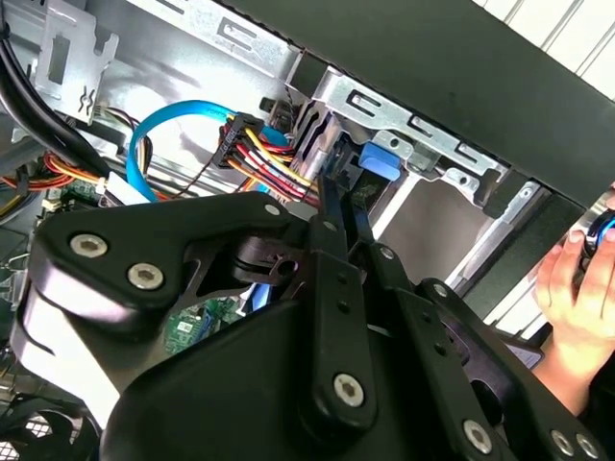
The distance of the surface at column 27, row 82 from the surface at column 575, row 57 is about 36 centimetres.
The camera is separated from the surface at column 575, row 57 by 29 centimetres.
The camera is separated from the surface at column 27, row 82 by 16 centimetres.
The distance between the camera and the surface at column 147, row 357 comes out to 7 centimetres.
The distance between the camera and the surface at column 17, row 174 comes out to 25 centimetres.
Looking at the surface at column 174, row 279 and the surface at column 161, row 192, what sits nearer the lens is the surface at column 174, row 279.
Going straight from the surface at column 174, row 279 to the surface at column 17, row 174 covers 25 centimetres.
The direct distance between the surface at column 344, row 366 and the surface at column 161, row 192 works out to 29 centimetres.
